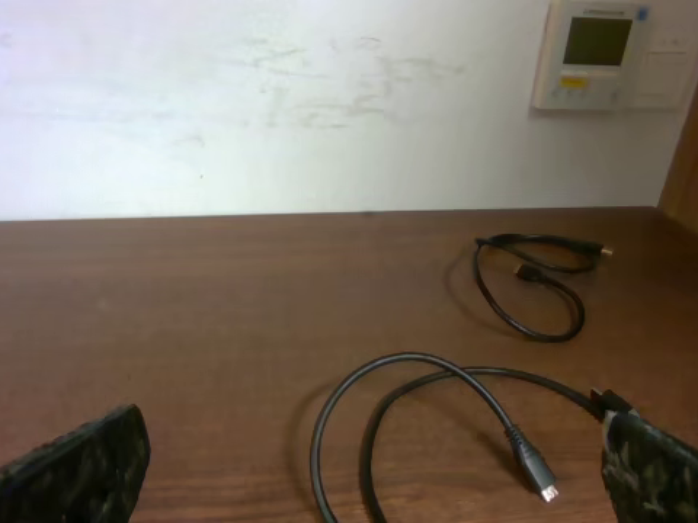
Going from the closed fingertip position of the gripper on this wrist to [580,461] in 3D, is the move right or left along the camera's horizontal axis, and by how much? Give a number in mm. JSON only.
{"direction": "right", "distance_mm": 143}

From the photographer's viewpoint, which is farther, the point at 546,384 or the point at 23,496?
the point at 546,384

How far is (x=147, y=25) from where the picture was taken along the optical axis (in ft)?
1.684

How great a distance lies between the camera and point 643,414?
0.327 m

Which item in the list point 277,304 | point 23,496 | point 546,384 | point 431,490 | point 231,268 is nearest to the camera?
point 23,496

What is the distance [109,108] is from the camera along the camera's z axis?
549mm

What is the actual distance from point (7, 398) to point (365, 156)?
0.437 metres

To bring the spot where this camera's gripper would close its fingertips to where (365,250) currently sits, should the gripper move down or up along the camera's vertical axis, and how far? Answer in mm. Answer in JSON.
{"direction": "up", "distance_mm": 47}

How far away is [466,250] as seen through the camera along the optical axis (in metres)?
0.550

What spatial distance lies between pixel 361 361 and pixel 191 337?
14.4cm

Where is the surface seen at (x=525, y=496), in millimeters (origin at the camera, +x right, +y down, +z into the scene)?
(105, 140, 273)

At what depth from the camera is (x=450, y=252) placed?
0.546m

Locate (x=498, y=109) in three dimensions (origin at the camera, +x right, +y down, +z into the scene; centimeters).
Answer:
(19.2, -19.6, 59.4)

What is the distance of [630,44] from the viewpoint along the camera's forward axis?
1.836 ft

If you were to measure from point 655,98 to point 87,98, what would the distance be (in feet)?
2.309

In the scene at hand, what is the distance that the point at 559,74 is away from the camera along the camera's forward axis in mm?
568

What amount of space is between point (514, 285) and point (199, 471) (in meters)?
0.340

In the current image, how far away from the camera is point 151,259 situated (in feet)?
1.707

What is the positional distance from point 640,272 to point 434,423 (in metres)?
0.346

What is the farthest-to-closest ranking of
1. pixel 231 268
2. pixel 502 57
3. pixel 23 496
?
pixel 502 57 → pixel 231 268 → pixel 23 496

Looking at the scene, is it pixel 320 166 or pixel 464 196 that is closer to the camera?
pixel 320 166

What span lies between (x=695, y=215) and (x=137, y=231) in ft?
2.413

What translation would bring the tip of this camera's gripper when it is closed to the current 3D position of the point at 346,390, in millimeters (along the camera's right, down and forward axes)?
(-7, 60, 254)

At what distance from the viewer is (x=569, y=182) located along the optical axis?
655 millimetres

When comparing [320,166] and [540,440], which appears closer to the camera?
[540,440]

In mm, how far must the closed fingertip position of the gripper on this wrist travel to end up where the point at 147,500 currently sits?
237

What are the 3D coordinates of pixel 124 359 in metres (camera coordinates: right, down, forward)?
(-0.174, 0.076, 0.378)
